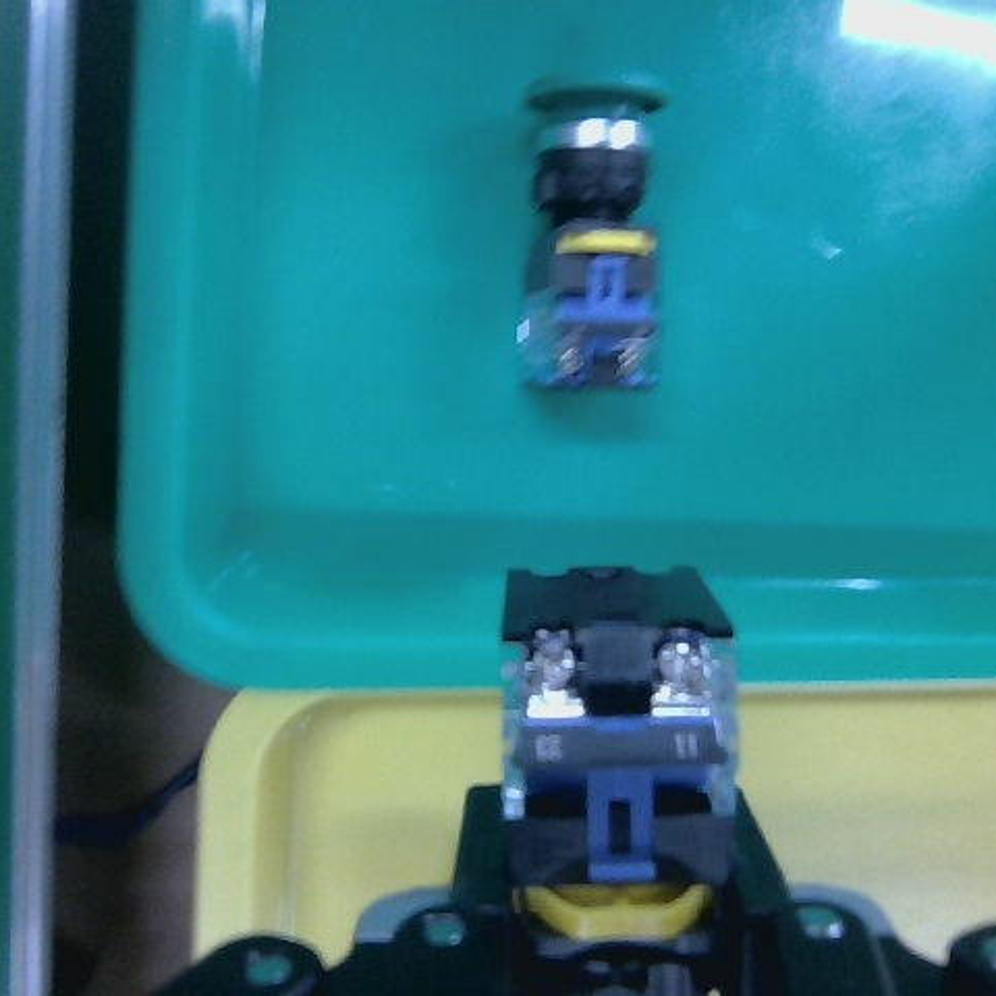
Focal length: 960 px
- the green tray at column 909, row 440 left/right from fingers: Right: 10.6 centimeters.
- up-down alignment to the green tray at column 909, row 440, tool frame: Up: 6.3 centimeters.
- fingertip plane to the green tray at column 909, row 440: 14.9 centimeters.
